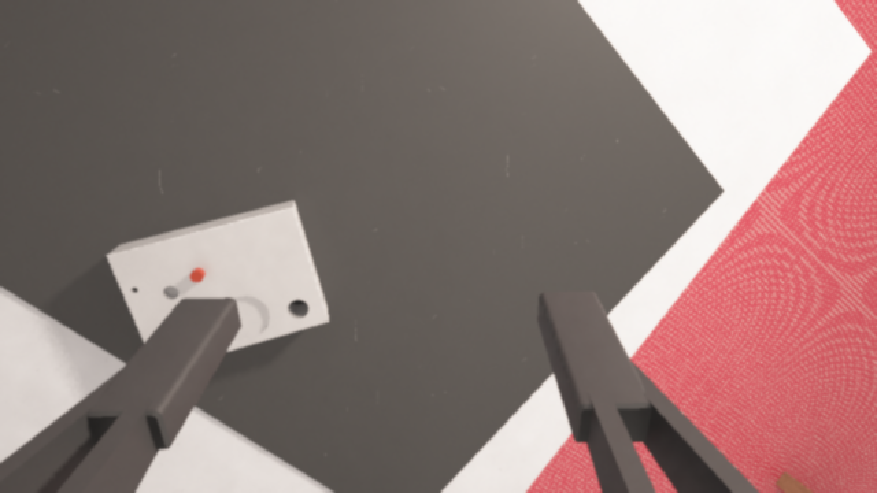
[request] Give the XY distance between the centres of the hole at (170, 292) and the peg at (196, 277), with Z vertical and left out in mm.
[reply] 22 mm.
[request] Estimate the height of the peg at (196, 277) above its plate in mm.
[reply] 7 mm.
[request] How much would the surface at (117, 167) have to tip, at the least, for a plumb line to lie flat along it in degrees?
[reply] 90 deg.
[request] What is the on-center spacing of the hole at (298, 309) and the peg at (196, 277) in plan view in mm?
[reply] 71 mm.
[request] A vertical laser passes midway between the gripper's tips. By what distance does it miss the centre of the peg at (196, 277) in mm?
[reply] 118 mm.
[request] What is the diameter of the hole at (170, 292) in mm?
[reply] 10 mm.
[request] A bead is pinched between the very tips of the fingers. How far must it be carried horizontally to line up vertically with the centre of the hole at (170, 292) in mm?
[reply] 140 mm.
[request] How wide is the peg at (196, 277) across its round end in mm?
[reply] 9 mm.
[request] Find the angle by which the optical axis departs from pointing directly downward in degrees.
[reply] 20 deg.
